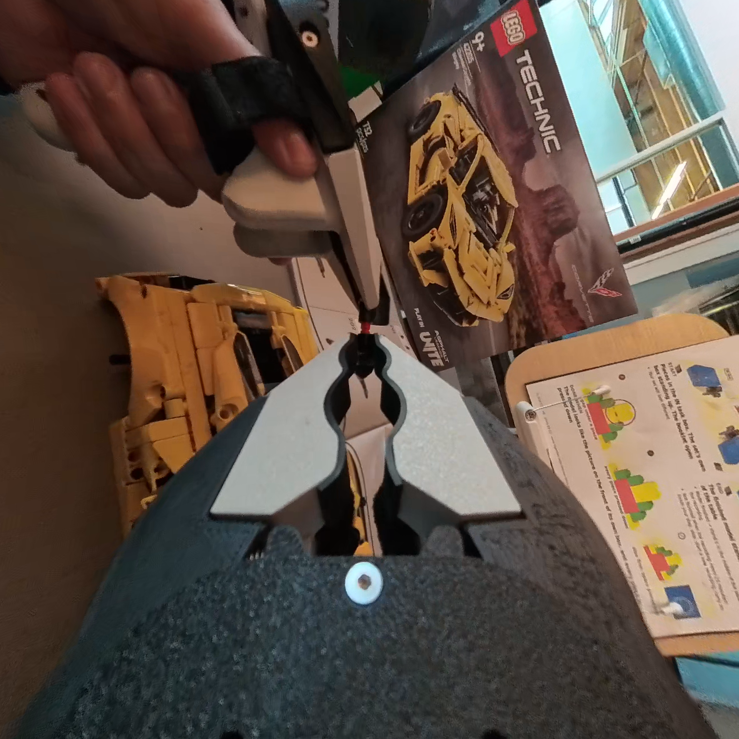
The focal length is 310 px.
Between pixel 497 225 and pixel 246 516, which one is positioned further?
pixel 497 225

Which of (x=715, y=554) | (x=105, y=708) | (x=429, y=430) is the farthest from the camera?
(x=715, y=554)

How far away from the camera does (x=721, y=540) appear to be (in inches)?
12.54

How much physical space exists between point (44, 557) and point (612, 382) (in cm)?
47.5

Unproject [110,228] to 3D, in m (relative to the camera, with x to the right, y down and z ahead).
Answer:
(-0.150, -0.082, 0.179)

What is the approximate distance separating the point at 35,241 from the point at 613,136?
4.712 metres

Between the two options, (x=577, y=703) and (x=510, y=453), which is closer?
(x=577, y=703)

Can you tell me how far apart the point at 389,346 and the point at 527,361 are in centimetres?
31.6

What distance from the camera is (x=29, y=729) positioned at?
0.039 metres

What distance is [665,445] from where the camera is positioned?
338 mm

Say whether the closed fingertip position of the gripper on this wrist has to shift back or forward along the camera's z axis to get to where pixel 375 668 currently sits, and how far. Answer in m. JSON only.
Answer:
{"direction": "back", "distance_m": 0.111}

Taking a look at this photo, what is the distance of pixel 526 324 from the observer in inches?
15.75

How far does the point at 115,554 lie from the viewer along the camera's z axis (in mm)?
144

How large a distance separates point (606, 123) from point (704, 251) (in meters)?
1.681

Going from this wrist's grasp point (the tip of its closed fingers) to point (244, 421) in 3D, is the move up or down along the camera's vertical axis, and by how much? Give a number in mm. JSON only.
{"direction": "down", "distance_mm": 30}

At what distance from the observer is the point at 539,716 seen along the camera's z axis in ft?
0.123

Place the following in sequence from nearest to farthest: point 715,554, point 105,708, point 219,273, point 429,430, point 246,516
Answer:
point 105,708 < point 246,516 < point 429,430 < point 219,273 < point 715,554

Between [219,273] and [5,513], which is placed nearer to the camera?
[5,513]

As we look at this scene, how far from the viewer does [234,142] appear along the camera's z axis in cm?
12.0

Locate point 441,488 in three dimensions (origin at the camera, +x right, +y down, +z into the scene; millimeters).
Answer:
(16, 26, 68)

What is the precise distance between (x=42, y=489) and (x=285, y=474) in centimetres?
13.5

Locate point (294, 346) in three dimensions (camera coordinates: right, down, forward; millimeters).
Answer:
(-47, -15, 194)

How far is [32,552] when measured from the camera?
12.4 centimetres

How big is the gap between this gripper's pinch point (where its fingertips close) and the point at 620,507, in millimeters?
372

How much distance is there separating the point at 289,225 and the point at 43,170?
0.144 m

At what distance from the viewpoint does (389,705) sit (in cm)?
3.8

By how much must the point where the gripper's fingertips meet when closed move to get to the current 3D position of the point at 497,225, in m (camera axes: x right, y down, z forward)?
(0.164, -0.167, 0.241)
